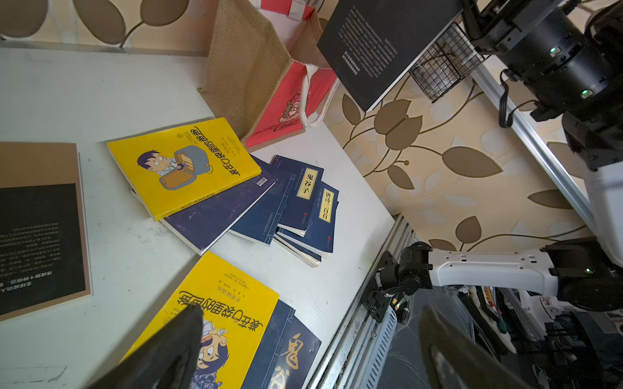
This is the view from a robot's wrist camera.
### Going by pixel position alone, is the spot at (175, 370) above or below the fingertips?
Below.

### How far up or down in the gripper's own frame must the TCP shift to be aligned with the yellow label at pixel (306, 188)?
Down: 13.2 centimeters.

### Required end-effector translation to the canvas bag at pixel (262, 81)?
Left: 9.3 centimeters, then up: 7.9 centimeters, then forward: 41.2 centimeters.

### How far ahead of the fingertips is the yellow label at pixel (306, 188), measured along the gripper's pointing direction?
39.7 centimeters.

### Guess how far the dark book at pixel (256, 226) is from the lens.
41.5 centimeters.

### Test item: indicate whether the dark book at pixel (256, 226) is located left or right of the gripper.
Left.

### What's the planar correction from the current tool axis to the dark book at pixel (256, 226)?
Left: 10.3 centimeters, then down: 15.1 centimeters.

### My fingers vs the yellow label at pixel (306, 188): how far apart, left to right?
Left: 1.0 centimeters.

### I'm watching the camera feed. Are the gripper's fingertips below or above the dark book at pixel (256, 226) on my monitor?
Below.

